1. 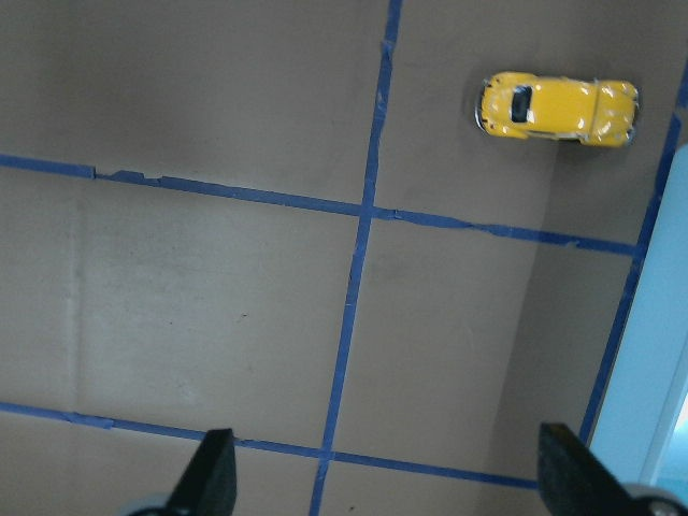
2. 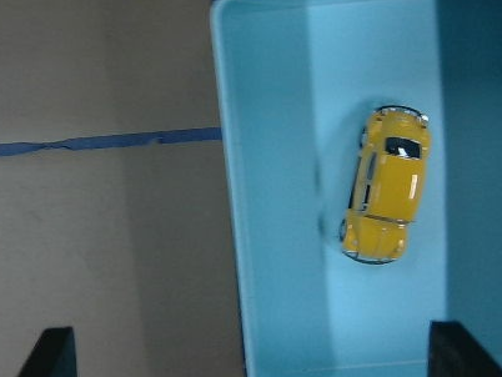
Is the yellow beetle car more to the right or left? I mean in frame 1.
right

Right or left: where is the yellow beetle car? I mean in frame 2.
right

